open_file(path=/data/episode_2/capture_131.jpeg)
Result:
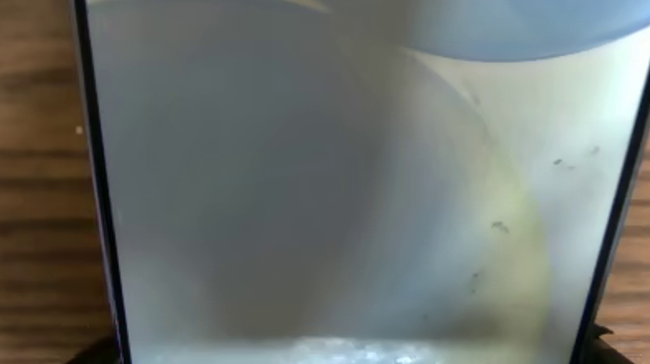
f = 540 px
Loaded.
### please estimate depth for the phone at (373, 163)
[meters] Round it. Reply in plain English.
Looks like 0.07 m.

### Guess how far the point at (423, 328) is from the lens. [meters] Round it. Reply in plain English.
About 0.09 m.

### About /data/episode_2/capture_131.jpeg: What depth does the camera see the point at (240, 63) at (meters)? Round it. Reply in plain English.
Around 0.07 m.

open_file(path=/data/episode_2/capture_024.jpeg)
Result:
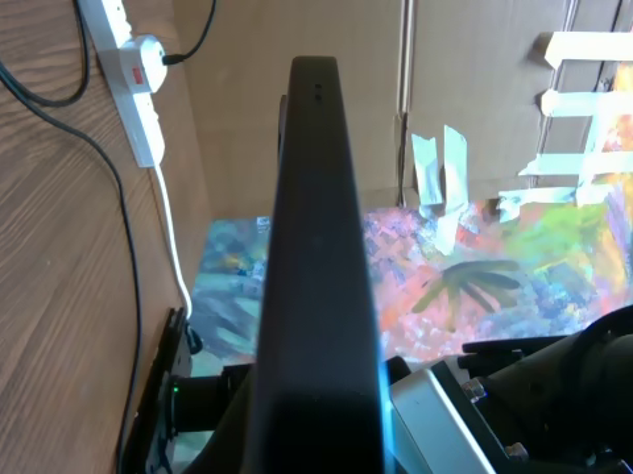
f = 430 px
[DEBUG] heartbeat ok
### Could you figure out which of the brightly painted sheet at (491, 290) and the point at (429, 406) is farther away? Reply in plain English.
the brightly painted sheet at (491, 290)

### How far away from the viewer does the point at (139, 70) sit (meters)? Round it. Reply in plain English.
Depth: 0.43 m.

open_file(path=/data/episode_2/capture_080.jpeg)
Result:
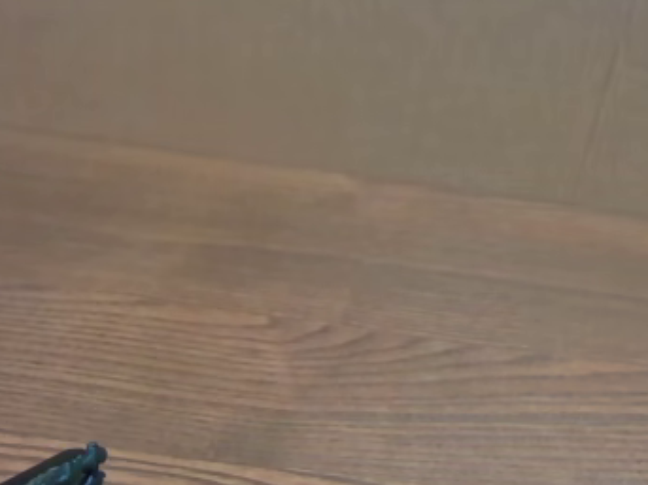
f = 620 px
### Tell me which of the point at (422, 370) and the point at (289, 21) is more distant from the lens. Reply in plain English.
Looks like the point at (289, 21).

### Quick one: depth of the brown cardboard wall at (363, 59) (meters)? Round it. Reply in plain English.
0.58 m, roughly.

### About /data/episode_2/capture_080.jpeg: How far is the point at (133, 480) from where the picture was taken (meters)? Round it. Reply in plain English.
Depth: 0.30 m.

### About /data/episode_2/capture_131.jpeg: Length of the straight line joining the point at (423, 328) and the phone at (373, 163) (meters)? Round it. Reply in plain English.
Straight line: 0.03 m.

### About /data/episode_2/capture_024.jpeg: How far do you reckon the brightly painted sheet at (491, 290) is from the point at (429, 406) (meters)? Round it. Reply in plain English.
It comes to 1.19 m.

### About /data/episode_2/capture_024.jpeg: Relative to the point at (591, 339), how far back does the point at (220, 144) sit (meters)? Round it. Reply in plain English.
Something like 0.70 m.

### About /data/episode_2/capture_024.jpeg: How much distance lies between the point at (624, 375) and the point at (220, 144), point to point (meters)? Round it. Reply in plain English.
Straight line: 0.85 m.

